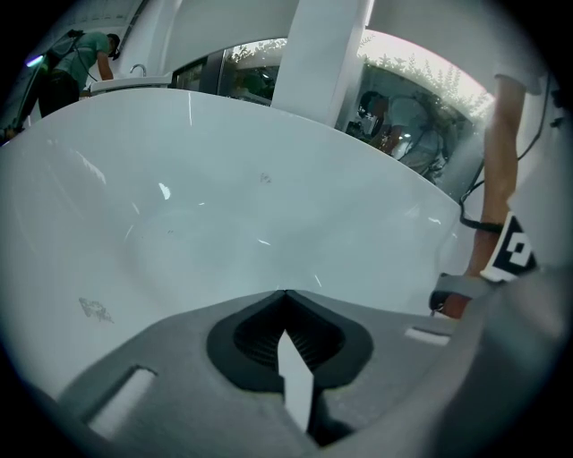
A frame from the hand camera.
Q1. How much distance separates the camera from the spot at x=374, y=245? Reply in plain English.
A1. Its depth is about 32.8 cm.

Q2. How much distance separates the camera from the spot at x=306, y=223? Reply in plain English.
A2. Its depth is about 40.9 cm.

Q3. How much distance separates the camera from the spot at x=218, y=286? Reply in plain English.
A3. Its depth is about 36.5 cm.

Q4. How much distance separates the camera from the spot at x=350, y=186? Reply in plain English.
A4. Its depth is about 31.6 cm.

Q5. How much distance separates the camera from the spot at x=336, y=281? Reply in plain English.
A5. Its depth is about 38.7 cm.

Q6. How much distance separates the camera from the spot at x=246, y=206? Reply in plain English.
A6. Its depth is about 48.6 cm.

